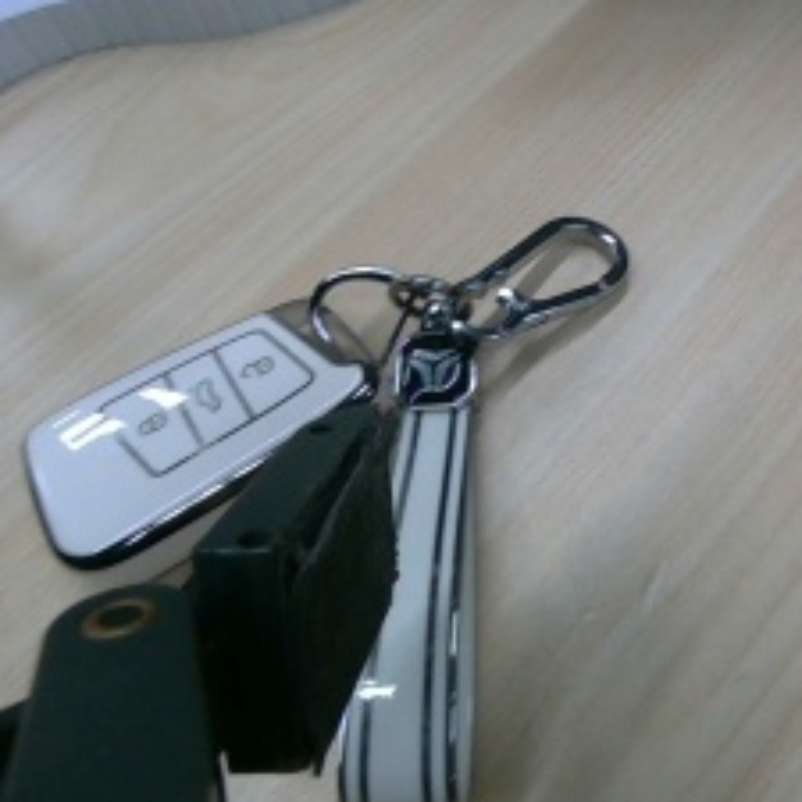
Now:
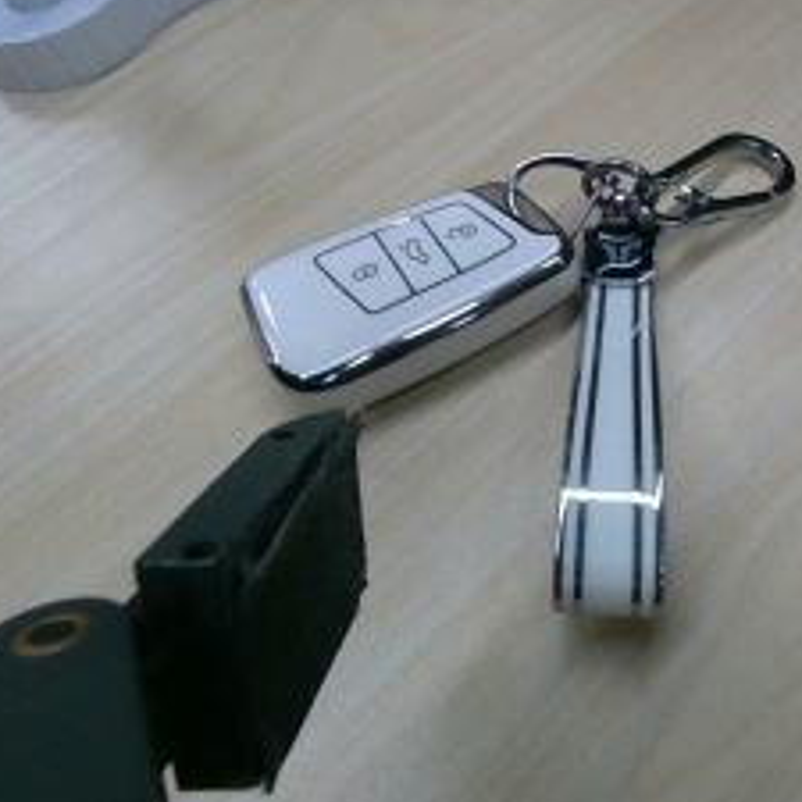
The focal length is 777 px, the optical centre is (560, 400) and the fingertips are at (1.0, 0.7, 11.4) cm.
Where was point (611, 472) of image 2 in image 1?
[400, 658]
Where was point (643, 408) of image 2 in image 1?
[443, 570]
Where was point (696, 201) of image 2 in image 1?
[517, 306]
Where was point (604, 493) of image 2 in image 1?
[392, 688]
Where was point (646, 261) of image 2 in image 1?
[462, 381]
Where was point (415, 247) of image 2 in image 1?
[206, 390]
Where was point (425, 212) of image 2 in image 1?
[220, 344]
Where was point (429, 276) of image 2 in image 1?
[220, 425]
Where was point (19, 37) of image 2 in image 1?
out of view
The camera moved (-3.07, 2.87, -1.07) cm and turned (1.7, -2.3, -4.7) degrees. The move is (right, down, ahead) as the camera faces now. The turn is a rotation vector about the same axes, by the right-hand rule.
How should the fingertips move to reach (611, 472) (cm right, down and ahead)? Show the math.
Match in image 1: (400, 658)
Lens distortion: small
Without the rotation = (400, 658) rotated by (-1.7, 2.3, 4.7) degrees = (409, 669)
Shift in x = 409 − 611 = -202 px
Pixels from centre = 409 − 560 = -151 px
Depth = (focal length × move right − pixels from centre × move ahead) ÷ shift = (777 × (-3.07) − (-151) × (-1.07)) ÷ (-202) = (-2385.39 − 161.57) ÷ (-202) = -2546.96 ÷ (-202) = 12.6 cm
Right of the camera = (x − centre x) × depth ÷ focal length = (611 − 560) × 12.6 ÷ 777 = 0.8 cm
Down from the camera = (y − centre y) × depth ÷ focal length = (472 − 400) × 12.6 ÷ 777 = 1.2 cm
Offset = (right, down, depth) − fingertips = (0.8, 1.2, 12.6) − (1.0, 0.7, 11.4) = (-0.2, 0.5, 1.2) cm
Between the fingers? maybe
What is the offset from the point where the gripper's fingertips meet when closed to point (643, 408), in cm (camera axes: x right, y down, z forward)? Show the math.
Match in image 1: (443, 570)
Lens distortion: small
Without the rotation = (443, 570) rotated by (-1.7, 2.3, 4.7) degrees = (460, 584)
Shift in x = 460 − 643 = -183 px
Pixels from centre = 460 − 560 = -100 px
Depth = (focal length × move right − pixels from centre × move ahead) ÷ shift = (777 × (-3.07) − (-100) × (-1.07)) ÷ (-183) = (-2385.39 − 107) ÷ (-183) = -2492.39 ÷ (-183) = 13.6 cm
Right of the camera = (x − centre x) × depth ÷ focal length = (643 − 560) × 13.6 ÷ 777 = 1.5 cm
Down from the camera = (y − centre y) × depth ÷ focal length = (408 − 400) × 13.6 ÷ 777 = 0.1 cm
Offset = (right, down, depth) − fingertips = (1.5, 0.1, 13.6) − (1.0, 0.7, 11.4) = (0.5, -0.6, 2.2) cm
Between the fingers? no
